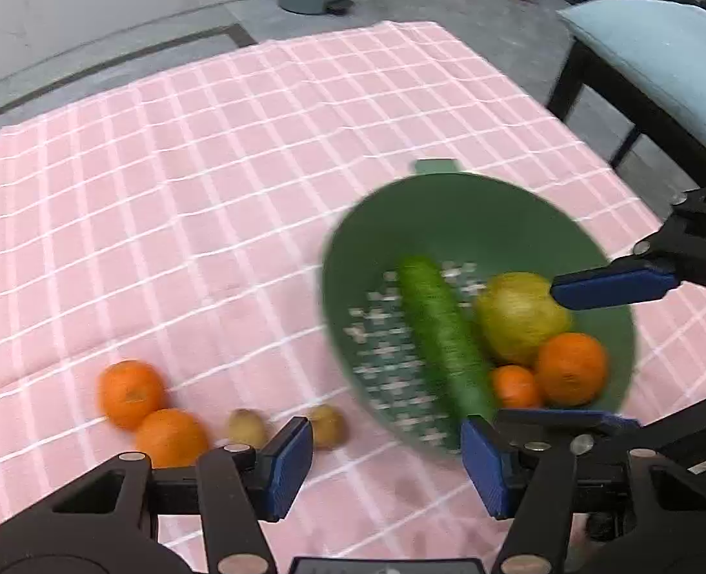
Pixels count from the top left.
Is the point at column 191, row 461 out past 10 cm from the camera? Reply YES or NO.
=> YES
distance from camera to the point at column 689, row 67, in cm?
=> 47.0
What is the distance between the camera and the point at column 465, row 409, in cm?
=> 25.4
